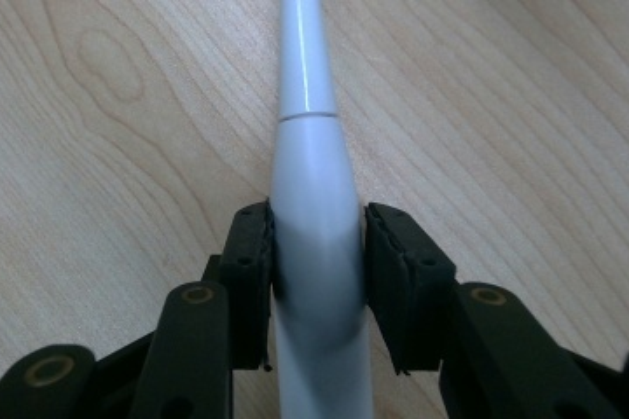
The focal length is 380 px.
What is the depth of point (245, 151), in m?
0.112
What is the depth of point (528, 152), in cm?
11.2
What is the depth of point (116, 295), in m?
0.114
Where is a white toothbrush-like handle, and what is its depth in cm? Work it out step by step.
Pixel: (313, 234)
Edge pixels: (272, 212), (358, 207)
Span in pixels = sqrt((358 - 272)**2 + (212 - 207)**2) = 86 px
Physical span ~ 2.0 cm
Distance = focal length * physical span / span in pixels = 380 * 2.0 / 86 = 8.8 cm
